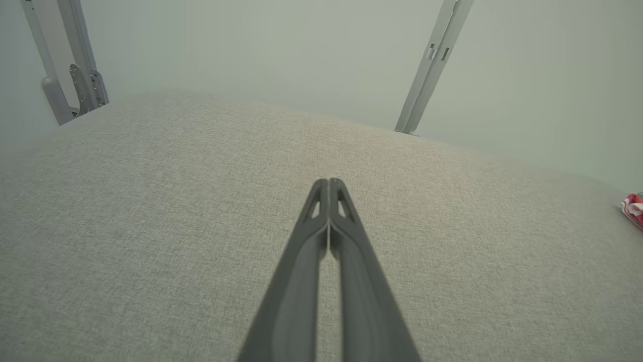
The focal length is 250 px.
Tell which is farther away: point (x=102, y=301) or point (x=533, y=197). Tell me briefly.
That's point (x=533, y=197).

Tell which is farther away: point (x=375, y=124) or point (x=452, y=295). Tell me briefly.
That's point (x=375, y=124).

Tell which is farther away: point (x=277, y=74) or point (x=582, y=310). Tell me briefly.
That's point (x=277, y=74).

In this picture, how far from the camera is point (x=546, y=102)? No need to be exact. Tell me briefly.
Depth: 0.71 metres.

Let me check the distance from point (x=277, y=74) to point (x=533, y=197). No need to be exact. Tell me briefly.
I'd say 0.66 metres.

